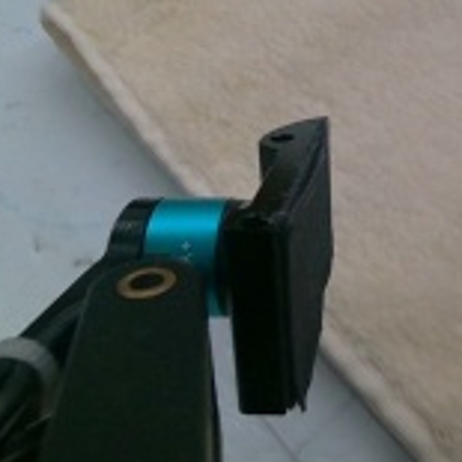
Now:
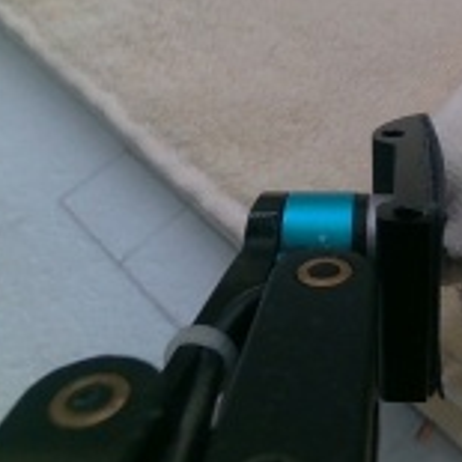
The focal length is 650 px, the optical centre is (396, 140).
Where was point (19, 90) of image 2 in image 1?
hidden
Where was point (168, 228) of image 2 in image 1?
[338, 419]
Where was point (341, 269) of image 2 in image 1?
on the gripper
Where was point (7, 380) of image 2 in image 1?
out of view
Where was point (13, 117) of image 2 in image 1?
hidden
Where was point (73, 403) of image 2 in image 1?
on the gripper
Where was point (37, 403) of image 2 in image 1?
on the gripper
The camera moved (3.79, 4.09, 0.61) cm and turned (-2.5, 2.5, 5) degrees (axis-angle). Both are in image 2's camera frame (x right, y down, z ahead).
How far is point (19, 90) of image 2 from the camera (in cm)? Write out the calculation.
Same point in image 1: hidden, so can't triangulate
Depth ≈ 17.1 cm
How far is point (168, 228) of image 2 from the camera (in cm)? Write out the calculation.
Same point in image 1: (338, 419)
Lens distortion: small
Corrected for the turn = (338, 419) rotated by (2.5, -2.5, -5) degrees = (334, 392)
Parallax in x = 334 - 168 = 166 px
Pixels from centre = 334 - 396 = -62 px
Depth = (focal length × move right - pixels from centre × move ahead) / parallax = (650 × 3.79 - (-62) × 0.61) / 166 = (2463.5 - (-37.82)) / 166 = 2501.32 / 166 = 15.1 cm
